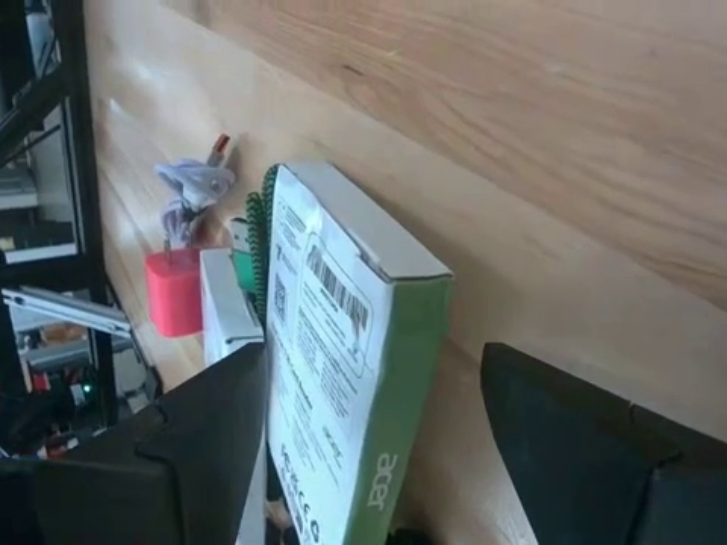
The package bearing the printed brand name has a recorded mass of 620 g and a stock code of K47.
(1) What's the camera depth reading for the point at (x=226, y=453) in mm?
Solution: 76 mm
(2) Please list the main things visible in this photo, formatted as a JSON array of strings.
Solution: ["white and green box", "smaller white box", "red block-like object", "bundled pale cable", "dark green coiled object", "wooden surface", "black gripper jaws", "black frame"]
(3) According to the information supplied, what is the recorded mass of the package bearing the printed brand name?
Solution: 620 g
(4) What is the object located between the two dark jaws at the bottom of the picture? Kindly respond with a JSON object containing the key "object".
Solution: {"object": "cardboard box"}
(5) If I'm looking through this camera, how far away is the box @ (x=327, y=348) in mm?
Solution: 126 mm
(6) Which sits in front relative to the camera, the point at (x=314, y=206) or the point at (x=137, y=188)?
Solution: the point at (x=314, y=206)
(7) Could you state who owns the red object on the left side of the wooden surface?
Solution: Cannot be determined from the photo.
